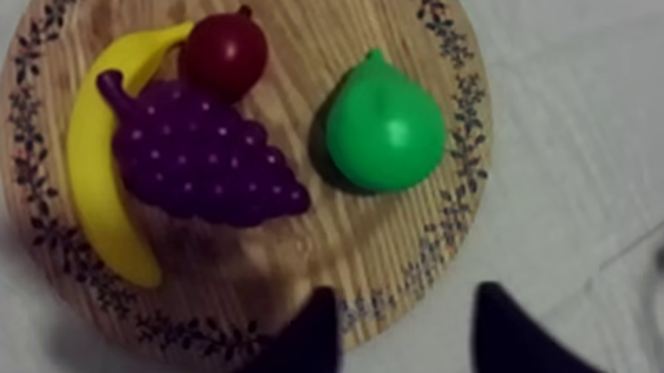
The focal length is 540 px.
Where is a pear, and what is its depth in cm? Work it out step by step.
Pixel: (380, 128)
Endpoints: (330, 94), (425, 178)
Apparent size = √((425 − 330)² + (178 − 94)²) = 127 px
Actual size ≈ 7.3 cm
Depth = focal length × actual size / apparent size = 540 × 7.3 / 127 = 31.0 cm
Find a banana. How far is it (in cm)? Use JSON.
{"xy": [97, 172], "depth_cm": 25.3}
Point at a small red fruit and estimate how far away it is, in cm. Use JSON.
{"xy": [223, 52], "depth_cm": 27.5}
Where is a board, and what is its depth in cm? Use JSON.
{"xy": [284, 8], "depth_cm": 33.7}
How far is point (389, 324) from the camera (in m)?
0.330
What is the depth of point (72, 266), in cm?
27.0
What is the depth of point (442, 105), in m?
0.359
